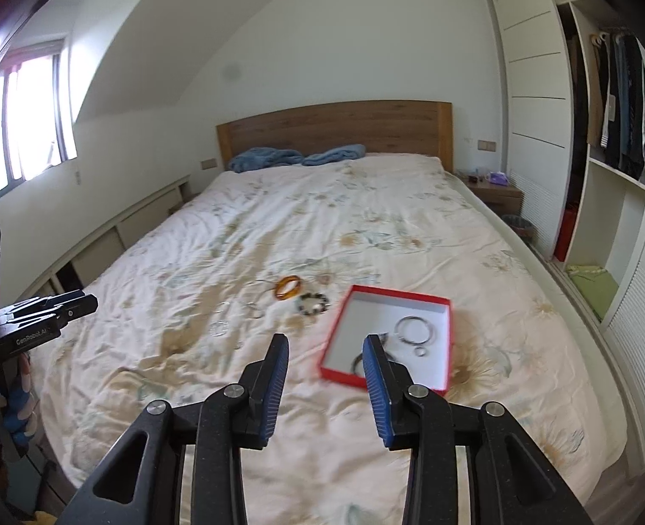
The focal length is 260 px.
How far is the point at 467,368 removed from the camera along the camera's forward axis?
1.184ft

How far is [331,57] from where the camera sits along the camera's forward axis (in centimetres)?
150.9

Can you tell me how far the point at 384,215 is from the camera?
92.9 cm

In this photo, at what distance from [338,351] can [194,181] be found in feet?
7.796

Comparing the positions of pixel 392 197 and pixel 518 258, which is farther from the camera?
pixel 392 197

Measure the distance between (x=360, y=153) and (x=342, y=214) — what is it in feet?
2.572

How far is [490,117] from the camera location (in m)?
1.516

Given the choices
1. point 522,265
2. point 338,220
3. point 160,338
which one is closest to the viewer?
point 160,338

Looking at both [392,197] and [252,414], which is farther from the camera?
[392,197]

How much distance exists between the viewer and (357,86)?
1.610 metres

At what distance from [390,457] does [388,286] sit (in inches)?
14.73

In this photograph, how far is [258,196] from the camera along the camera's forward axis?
52.60 inches

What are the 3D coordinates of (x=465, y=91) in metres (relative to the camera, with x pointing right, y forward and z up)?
(1.080, 1.453, 1.319)

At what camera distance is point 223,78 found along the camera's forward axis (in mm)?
1668

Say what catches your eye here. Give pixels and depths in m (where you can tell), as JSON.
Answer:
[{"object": "silver bangle", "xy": [415, 330]}, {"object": "amber bangle", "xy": [289, 287]}, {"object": "red box", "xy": [335, 349], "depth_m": 0.447}, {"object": "nightstand", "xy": [494, 193], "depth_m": 1.484}, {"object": "black-and-white bead bracelet", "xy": [314, 304]}]

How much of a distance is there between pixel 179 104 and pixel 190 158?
1.844 feet

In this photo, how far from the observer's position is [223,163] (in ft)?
6.635

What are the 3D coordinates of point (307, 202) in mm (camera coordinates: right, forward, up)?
(-64, 1134, 264)
